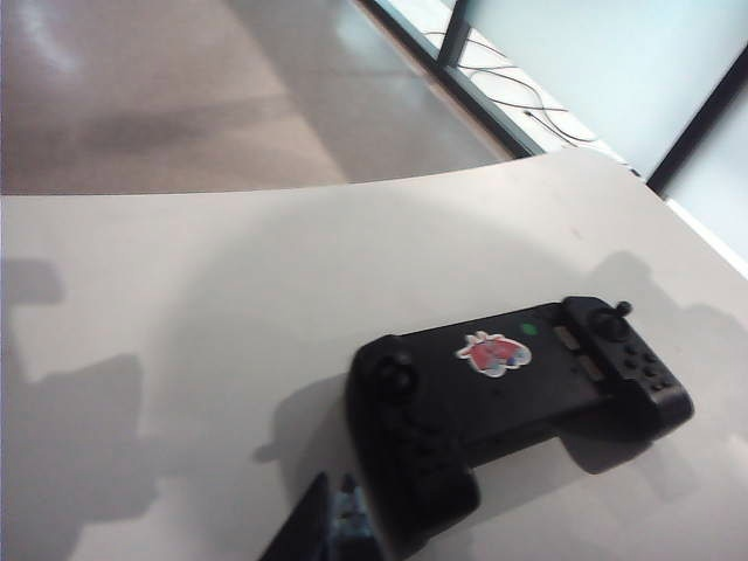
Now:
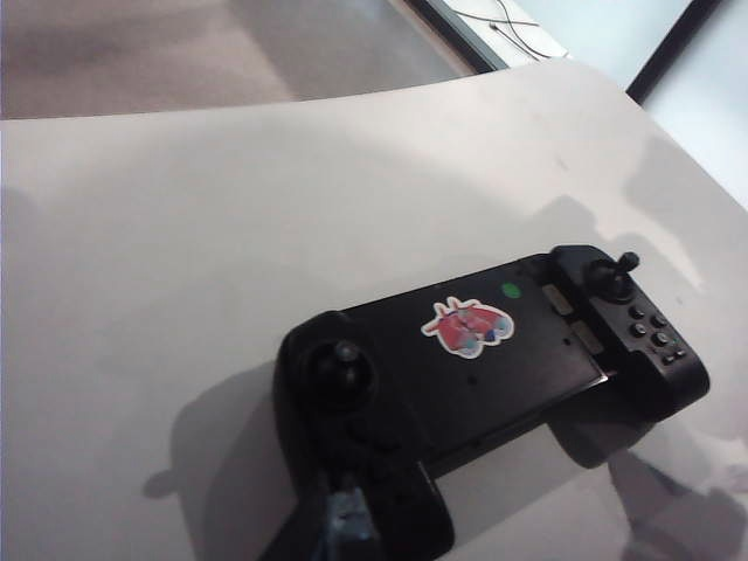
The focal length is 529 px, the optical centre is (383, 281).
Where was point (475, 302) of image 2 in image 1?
[499, 336]
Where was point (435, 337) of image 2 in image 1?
[468, 359]
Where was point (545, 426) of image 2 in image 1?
[557, 438]
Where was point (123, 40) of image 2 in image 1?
[197, 125]
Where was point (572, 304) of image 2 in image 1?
[579, 342]
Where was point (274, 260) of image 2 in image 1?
[344, 300]
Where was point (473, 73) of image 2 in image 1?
[508, 155]
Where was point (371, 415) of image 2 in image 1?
[419, 407]
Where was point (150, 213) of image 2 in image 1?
[255, 263]
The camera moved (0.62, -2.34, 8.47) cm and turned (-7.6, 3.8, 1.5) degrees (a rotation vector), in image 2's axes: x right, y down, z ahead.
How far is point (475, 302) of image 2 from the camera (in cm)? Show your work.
In image 1: (499, 336)
Lens distortion: small
Corrected for the turn = (499, 336) rotated by (7.6, -3.8, -1.5) degrees = (463, 263)
Parallax in y = 263 - 302 = -39 px
Pixels from centre = 263 - 281 = -18 px
Depth = (focal length * move down - pixels from centre * move ahead) / parallax = (529 * (-2.34) - (-18) * 8.47) / (-39) = (-1237.86 - (-152.46)) / (-39) = -1085.4 / (-39) = 27.8 cm
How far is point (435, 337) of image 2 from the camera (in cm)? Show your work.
In image 1: (468, 359)
Lens distortion: small
Corrected for the turn = (468, 359) rotated by (7.6, -3.8, -1.5) degrees = (433, 286)
Parallax in y = 286 - 337 = -51 px
Pixels from centre = 286 - 281 = 5 px
Depth = (focal length * move down - pixels from centre * move ahead) / parallax = (529 * (-2.34) - 5 * 8.47) / (-51) = (-1237.86 - 42.35) / (-51) = -1280.21 / (-51) = 25.1 cm
